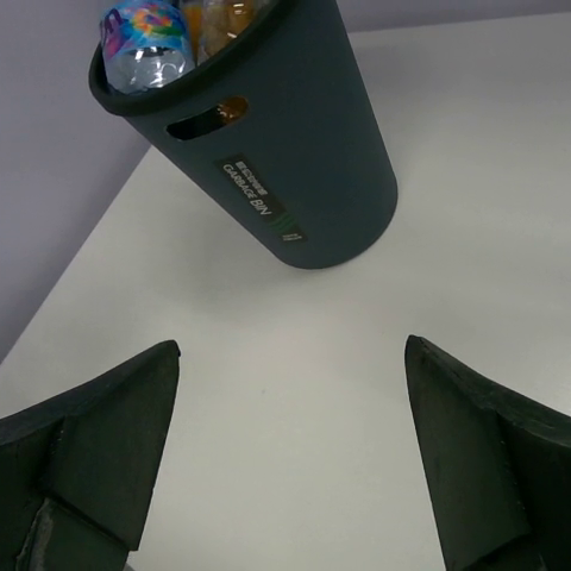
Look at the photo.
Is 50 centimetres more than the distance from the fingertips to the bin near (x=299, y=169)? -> yes
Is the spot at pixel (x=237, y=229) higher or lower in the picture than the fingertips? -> higher
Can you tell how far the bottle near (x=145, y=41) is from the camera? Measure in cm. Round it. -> 32
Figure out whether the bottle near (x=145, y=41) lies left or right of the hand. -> left
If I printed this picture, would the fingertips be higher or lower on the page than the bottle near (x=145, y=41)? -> lower
